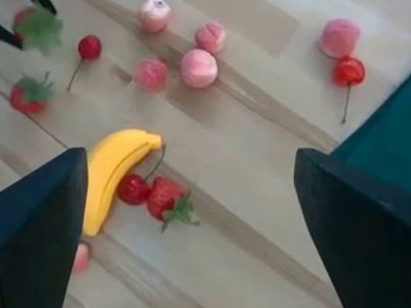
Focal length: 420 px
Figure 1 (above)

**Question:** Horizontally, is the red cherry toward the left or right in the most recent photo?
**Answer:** Left

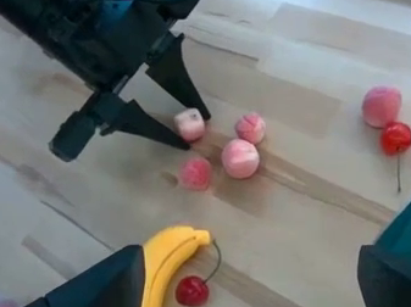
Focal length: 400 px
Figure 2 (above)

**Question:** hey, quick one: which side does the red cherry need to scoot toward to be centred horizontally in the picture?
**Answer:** Left

